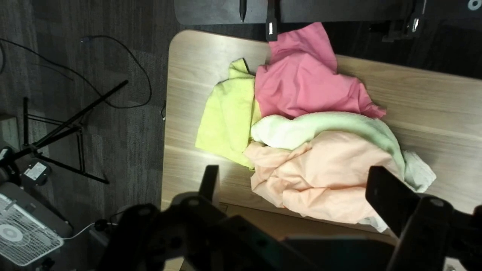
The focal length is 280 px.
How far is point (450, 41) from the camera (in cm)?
119.5
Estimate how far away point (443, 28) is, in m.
1.183
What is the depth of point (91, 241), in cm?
196.5
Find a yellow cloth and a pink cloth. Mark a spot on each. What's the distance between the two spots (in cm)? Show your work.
Yellow cloth: pixel (231, 114), depth ≈ 58.2 cm
Pink cloth: pixel (308, 179), depth ≈ 56.2 cm
Offset in the image plane ≈ 20.7 cm
Depth offset = 58.2 - 56.2 = 2.0 cm
Total distance = √(offset in the image plane² + depth offset²) = √(20.7² + 2.0²) = 20.8 cm
